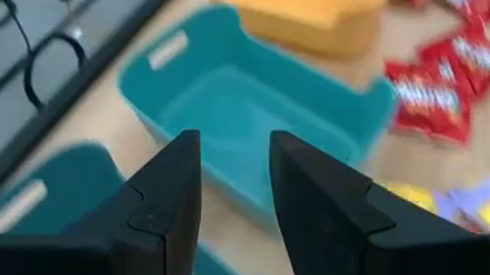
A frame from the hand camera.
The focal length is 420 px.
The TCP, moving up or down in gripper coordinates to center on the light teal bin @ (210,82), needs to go 10.1 cm down.
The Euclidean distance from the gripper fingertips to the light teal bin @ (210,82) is 33.1 cm.
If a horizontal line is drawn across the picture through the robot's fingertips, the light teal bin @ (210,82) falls above it.
